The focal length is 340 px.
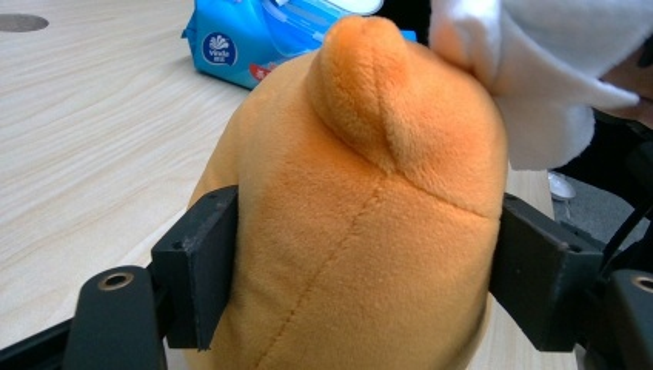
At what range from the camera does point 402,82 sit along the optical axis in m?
0.062

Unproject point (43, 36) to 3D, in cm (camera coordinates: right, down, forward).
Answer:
(-26.7, -14.1, 31.4)

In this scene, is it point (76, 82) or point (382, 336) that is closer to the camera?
point (382, 336)

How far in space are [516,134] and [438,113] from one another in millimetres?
47

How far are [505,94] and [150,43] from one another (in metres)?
0.372

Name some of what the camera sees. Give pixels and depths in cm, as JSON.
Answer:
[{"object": "orange plush toy", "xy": [362, 201], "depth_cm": 6.5}]

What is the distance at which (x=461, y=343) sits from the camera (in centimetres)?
7.5

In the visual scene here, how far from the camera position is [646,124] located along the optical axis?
16.0 cm

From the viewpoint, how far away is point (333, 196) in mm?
66

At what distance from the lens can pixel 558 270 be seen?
0.064m

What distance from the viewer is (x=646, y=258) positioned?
29.9cm

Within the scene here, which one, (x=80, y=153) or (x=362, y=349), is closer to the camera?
(x=362, y=349)

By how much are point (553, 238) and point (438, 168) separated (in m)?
0.027

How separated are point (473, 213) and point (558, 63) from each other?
3.5 centimetres

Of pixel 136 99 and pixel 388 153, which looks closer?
pixel 388 153

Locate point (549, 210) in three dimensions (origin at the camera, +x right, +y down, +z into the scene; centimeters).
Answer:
(18.0, 2.0, 26.8)

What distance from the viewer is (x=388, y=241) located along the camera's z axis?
6.5 cm

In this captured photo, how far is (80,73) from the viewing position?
11.02 inches
